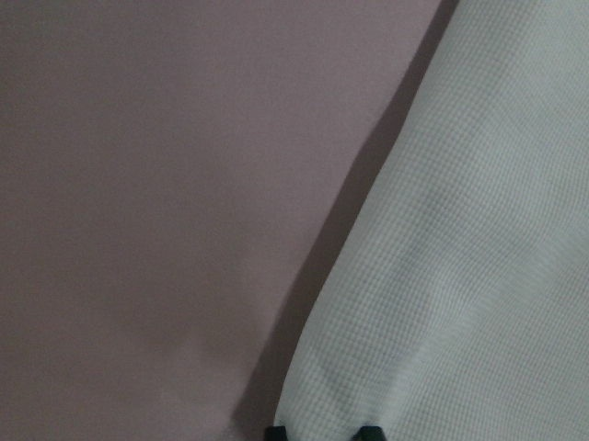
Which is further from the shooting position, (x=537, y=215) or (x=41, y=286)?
(x=537, y=215)

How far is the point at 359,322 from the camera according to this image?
0.156m

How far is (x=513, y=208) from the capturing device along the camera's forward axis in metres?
0.171

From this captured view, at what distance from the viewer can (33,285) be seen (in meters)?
0.151

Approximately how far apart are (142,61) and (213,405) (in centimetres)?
13.1

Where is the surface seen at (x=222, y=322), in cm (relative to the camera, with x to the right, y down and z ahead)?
(-2.8, 3.8, 16.3)

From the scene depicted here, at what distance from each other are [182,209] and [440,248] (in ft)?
0.324

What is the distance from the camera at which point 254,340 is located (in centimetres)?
16.5

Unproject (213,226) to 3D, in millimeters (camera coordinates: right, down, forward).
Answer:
(-31, 1, 162)

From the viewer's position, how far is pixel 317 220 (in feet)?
0.554

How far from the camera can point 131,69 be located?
0.510 feet

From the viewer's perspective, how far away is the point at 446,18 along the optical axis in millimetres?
178

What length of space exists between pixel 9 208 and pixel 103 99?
0.164 feet

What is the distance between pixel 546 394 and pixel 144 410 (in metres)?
0.166

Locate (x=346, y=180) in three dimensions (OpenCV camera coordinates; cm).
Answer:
(2.1, -1.7, 17.1)

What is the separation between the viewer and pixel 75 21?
5.97 inches

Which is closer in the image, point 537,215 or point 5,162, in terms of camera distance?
point 5,162

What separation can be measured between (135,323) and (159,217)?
4.0cm

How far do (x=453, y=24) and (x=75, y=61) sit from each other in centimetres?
14.5

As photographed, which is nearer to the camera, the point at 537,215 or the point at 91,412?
the point at 91,412

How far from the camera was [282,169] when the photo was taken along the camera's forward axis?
0.166m
